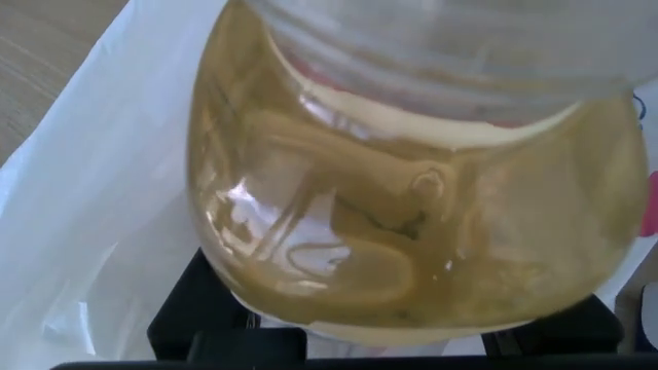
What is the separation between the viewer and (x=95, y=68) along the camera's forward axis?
8.45 inches

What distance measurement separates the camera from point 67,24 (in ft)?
0.790

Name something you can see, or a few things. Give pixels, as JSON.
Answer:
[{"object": "bag", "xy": [92, 236]}]
